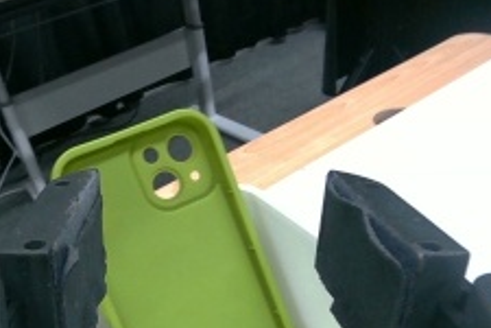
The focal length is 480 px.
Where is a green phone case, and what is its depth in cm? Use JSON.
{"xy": [193, 309], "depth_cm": 21.5}
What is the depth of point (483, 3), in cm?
118.8
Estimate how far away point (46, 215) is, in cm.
9.1
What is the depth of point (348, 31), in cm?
144.5
